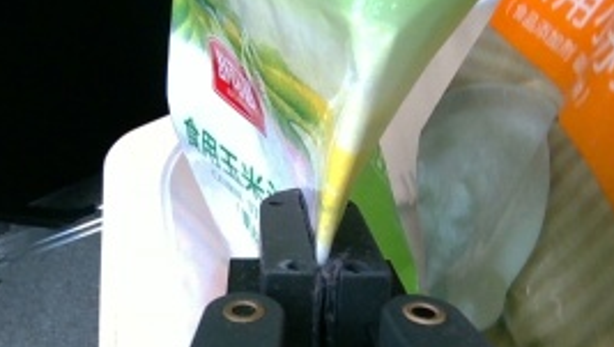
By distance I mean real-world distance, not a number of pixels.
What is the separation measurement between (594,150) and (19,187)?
1155 millimetres

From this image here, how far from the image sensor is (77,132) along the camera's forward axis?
38.56 inches

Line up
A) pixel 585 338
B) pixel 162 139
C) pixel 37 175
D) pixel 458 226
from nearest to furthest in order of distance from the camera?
1. pixel 585 338
2. pixel 458 226
3. pixel 162 139
4. pixel 37 175

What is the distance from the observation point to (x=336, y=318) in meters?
0.08

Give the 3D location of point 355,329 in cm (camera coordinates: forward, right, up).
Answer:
(7.8, 0.7, -2.4)

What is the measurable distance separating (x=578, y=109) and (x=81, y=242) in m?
1.23

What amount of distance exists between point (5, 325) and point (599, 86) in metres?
1.29

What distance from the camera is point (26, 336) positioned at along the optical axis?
105.6 cm

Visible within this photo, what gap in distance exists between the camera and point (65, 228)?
1.22 metres

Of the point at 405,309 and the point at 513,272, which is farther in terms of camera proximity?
the point at 513,272

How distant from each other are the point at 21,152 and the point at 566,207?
42.23 inches

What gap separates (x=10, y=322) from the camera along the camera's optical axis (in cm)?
109.1

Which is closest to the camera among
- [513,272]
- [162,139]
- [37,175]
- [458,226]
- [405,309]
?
[405,309]

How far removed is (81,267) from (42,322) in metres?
0.15

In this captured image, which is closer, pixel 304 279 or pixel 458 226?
pixel 304 279

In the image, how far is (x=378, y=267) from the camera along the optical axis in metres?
0.08

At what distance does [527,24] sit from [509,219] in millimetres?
62

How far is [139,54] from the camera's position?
88.9cm

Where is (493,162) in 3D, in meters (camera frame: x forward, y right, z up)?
(0.169, 0.060, 0.004)

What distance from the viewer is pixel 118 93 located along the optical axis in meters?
0.94

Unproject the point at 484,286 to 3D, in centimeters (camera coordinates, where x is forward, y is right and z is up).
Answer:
(15.7, 5.3, -3.4)

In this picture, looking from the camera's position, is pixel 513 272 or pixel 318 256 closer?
pixel 318 256

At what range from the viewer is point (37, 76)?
867 mm
